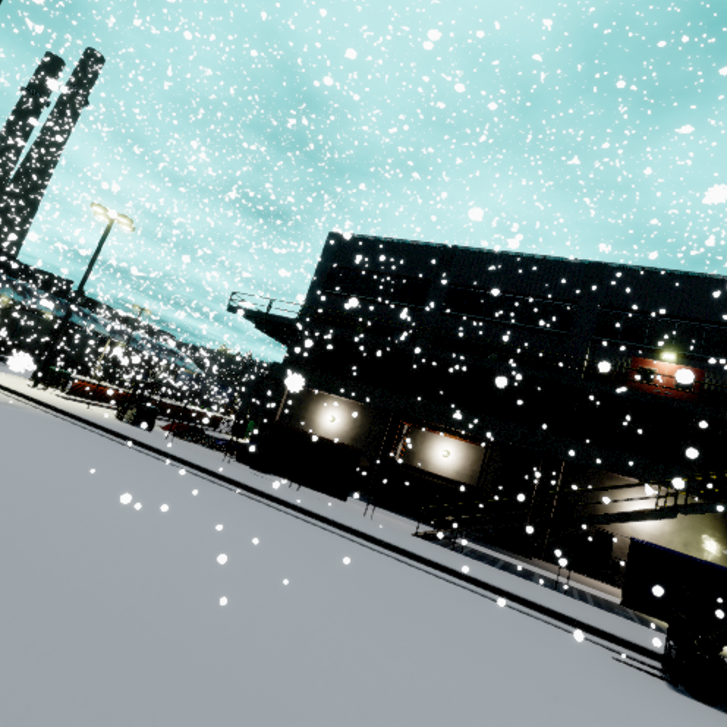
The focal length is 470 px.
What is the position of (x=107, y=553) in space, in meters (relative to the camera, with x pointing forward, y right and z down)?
(6.94, -3.69, 2.74)

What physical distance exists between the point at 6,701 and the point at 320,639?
3614mm

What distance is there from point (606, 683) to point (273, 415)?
898 inches

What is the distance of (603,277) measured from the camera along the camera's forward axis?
23828mm

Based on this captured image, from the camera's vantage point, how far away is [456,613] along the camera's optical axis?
31.2 feet

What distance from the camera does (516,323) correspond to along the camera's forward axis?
986 inches

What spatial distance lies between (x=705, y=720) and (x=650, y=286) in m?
20.0

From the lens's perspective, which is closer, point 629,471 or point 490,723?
point 490,723

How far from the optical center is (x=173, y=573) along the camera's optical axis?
6978 mm

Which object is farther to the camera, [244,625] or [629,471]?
[629,471]

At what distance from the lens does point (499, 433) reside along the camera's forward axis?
22.6 meters

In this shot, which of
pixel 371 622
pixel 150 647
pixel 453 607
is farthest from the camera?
pixel 453 607

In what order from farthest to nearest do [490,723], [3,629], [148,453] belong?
[148,453], [490,723], [3,629]

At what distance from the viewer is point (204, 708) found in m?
4.22

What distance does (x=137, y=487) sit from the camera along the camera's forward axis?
11.5m

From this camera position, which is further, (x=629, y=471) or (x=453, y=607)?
(x=629, y=471)

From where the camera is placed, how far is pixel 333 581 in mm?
9043

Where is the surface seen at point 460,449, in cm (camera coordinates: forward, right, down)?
(2435, 507, 442)

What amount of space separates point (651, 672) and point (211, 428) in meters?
32.0

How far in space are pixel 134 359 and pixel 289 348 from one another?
20058mm

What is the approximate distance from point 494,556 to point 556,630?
773 cm

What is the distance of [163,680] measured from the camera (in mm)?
4420

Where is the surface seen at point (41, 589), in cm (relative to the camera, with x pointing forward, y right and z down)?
(536, -356, 251)
